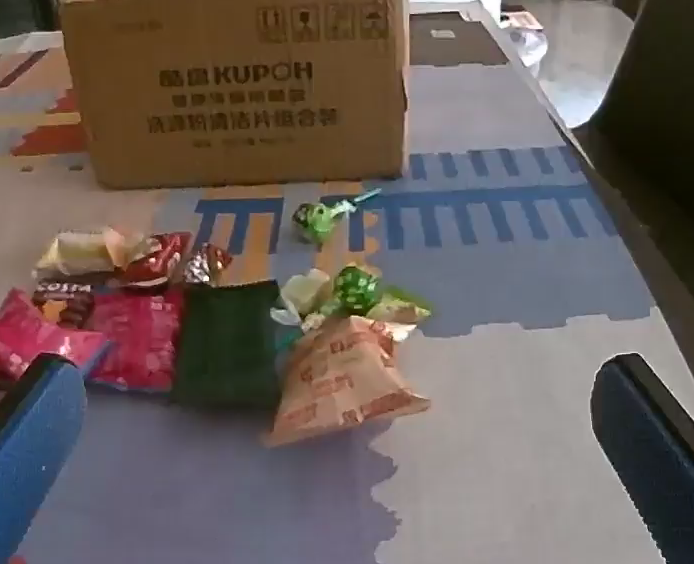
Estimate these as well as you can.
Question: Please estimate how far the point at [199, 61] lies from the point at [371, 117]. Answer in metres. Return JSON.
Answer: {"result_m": 0.119}

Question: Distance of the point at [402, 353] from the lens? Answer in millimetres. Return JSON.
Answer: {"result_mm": 311}

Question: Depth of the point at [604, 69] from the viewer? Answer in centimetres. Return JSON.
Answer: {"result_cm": 240.7}

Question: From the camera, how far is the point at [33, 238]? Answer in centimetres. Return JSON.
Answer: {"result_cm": 39.7}

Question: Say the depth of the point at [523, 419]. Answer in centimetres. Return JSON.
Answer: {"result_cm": 27.3}

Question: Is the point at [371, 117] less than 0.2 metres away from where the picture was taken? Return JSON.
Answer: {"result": false}

